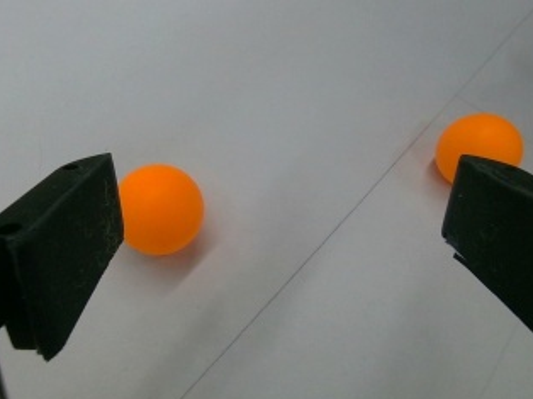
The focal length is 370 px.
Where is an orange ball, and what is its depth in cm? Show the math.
Location: (160, 196)
Edges: (161, 165), (161, 253)
Size in pixels = 253 - 165 = 88 px
Real size ≈ 3.7 cm
Depth = focal length · real size / size in pixels = 370 · 3.7 / 88 = 15.6 cm
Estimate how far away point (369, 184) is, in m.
0.204
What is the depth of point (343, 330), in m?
0.164
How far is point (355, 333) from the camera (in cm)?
16.3
